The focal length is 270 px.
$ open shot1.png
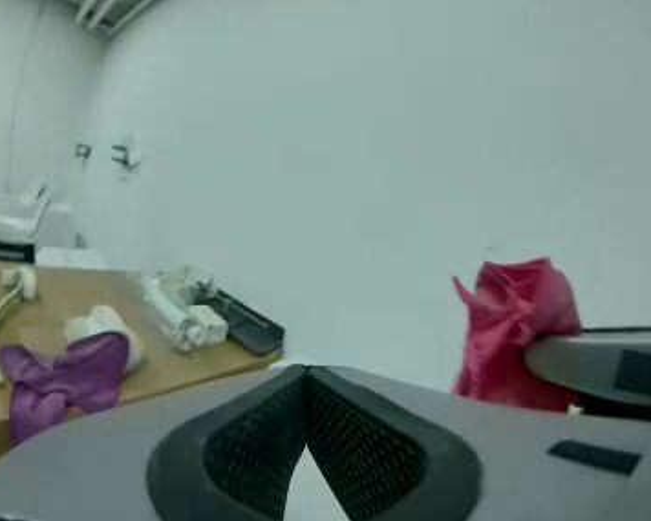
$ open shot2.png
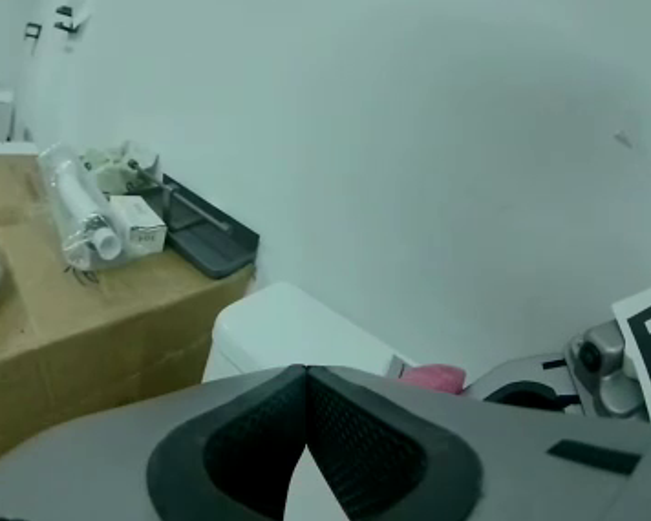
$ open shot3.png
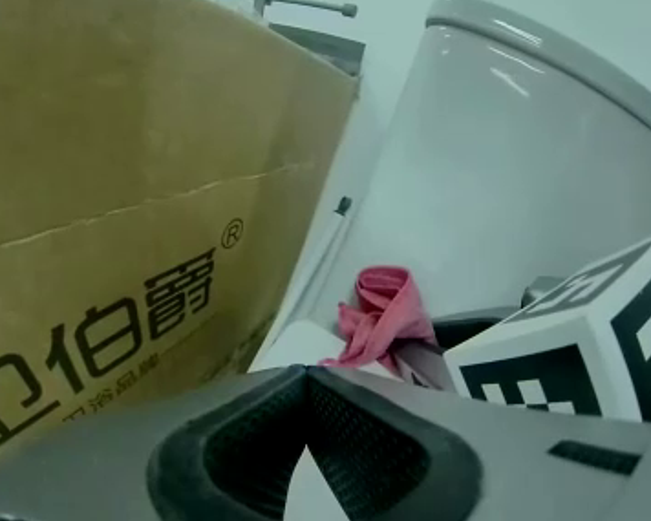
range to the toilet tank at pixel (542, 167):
16.4 centimeters
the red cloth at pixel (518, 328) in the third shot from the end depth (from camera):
13.0 centimeters
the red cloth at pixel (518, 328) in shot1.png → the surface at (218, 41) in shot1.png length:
150.0 centimeters
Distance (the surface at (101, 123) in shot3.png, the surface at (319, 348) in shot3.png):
21.6 centimeters
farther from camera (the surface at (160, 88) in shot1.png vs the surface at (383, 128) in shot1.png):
the surface at (160, 88) in shot1.png
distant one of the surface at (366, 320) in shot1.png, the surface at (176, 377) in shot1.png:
the surface at (366, 320) in shot1.png
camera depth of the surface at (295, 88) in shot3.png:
22.8 centimeters
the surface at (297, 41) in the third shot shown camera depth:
36.8 centimeters
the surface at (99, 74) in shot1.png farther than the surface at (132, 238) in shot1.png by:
89.3 centimeters
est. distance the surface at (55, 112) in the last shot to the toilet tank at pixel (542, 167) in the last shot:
28.1 centimeters
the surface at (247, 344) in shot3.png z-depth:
46.6 centimeters
